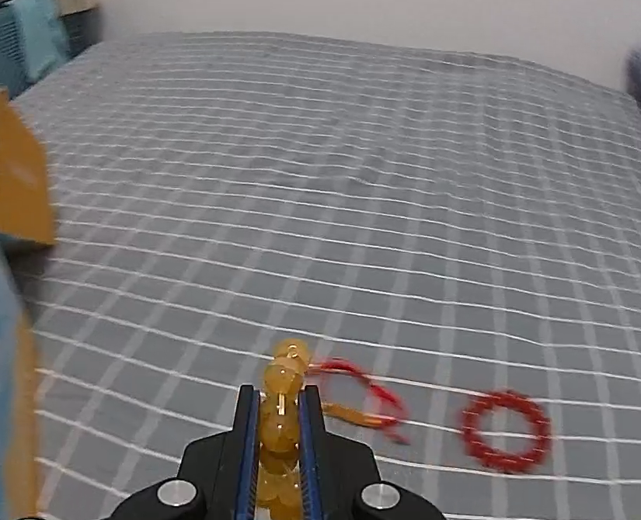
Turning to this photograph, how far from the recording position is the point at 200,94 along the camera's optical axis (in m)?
0.899

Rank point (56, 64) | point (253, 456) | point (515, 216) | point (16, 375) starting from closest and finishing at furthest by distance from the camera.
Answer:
point (253, 456), point (16, 375), point (515, 216), point (56, 64)

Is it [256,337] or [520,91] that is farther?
[520,91]

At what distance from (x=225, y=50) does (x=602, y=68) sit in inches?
36.44

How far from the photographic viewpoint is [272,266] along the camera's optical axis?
1.588 ft

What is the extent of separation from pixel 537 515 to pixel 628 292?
33.0 centimetres

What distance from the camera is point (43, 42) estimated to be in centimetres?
100.2

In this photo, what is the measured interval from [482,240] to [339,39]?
0.750m

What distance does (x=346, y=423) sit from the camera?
33.1 cm

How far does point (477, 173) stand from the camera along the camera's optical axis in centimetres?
69.7

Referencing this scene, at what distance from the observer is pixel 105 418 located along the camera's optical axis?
0.315 m

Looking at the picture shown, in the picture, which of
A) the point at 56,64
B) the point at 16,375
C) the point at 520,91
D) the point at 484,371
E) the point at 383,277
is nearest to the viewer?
the point at 16,375

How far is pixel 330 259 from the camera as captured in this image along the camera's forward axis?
0.502 meters

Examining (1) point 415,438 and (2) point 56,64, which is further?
(2) point 56,64

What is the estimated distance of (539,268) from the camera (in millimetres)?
512

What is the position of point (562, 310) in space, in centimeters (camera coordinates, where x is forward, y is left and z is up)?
(45.1, -25.1, -4.9)

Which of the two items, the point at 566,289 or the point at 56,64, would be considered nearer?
the point at 566,289

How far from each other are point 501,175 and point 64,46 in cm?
114.5

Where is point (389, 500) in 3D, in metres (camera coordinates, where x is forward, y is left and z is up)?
(0.071, -0.012, -0.039)

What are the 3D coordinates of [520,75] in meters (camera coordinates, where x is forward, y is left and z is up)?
(0.966, -0.457, 0.420)

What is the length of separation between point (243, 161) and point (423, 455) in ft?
1.670

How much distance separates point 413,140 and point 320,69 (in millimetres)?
332

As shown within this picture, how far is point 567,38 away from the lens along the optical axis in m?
0.961
